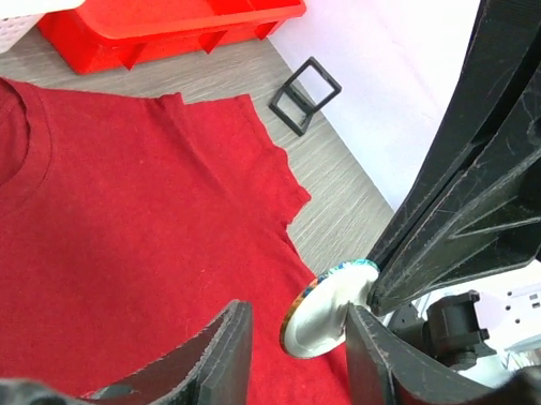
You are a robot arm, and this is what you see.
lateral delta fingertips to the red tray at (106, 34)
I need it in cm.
left 17.9 cm
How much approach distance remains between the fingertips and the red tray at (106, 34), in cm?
32.5 cm
